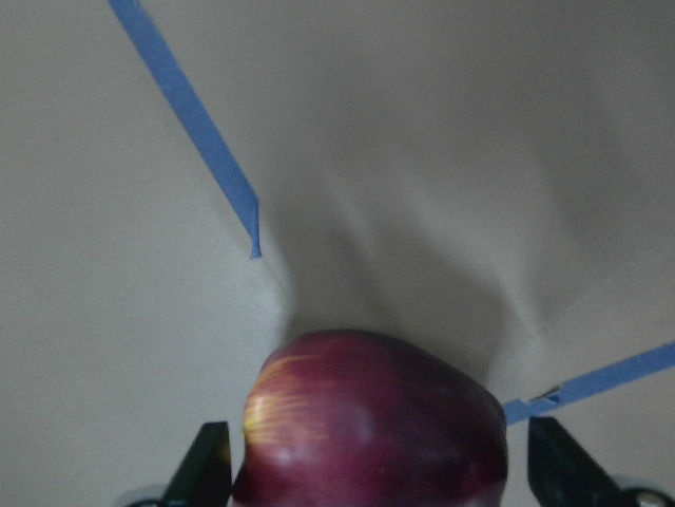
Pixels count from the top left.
Q1. Fingertips to the red apple, what's the distance?
A. 6 centimeters
B. 3 centimeters
A1. B

